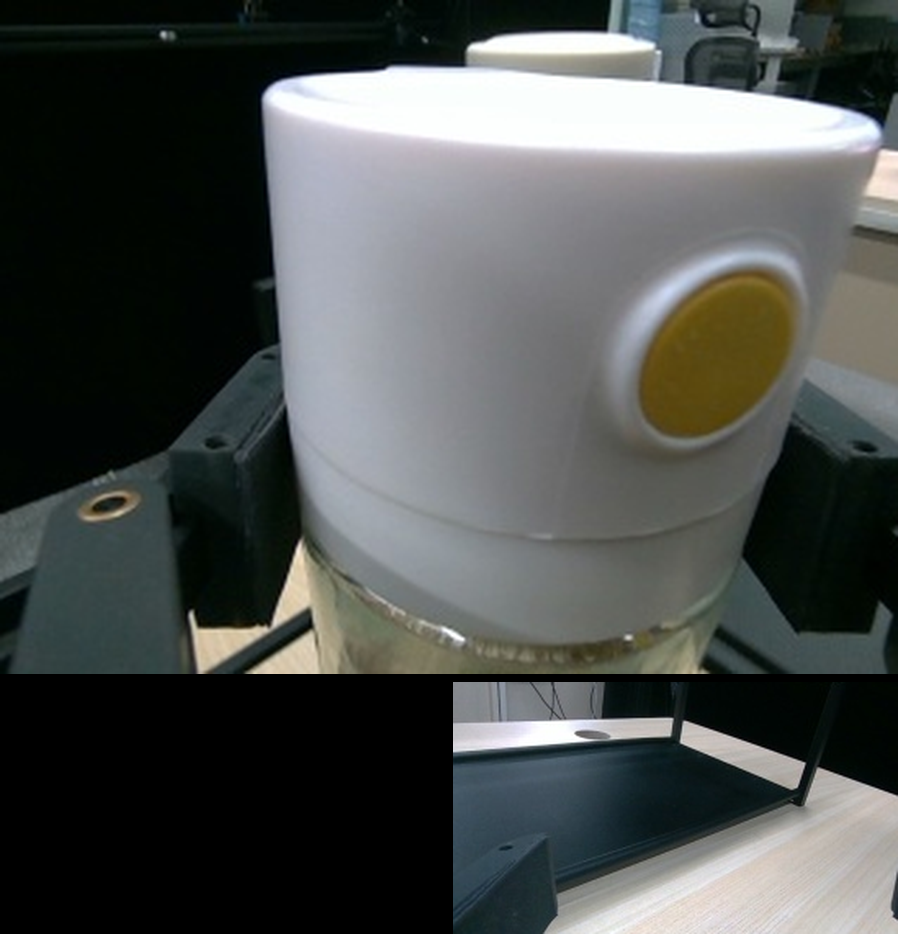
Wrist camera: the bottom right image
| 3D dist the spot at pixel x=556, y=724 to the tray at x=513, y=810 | 32 cm |
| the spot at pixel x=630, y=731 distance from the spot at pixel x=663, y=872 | 38 cm |
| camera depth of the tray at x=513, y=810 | 27 cm |
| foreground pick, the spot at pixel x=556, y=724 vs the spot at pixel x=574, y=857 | the spot at pixel x=574, y=857 |
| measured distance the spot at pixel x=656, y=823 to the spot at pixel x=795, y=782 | 24 cm |
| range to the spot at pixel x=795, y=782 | 45 cm |
